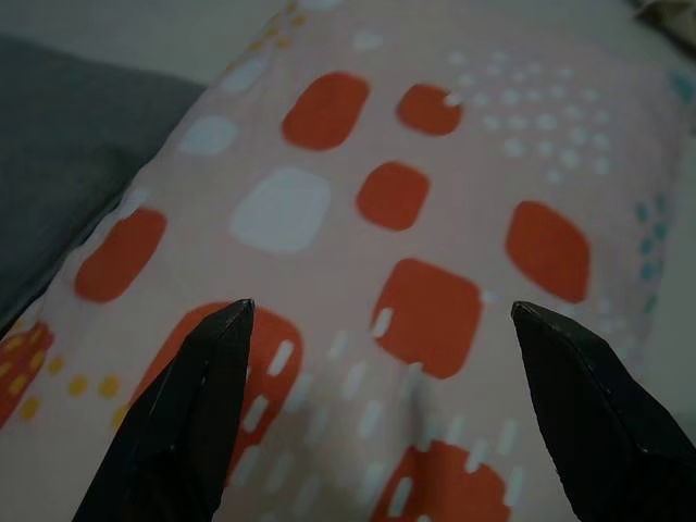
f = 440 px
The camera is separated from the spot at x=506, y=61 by 12.7 inches.
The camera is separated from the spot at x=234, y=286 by 8.7 inches.
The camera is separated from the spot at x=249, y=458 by 7.5 inches.
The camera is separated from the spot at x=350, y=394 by 8.0 inches.
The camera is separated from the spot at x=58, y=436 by 7.7 inches.
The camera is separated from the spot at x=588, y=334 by 3.5 inches.
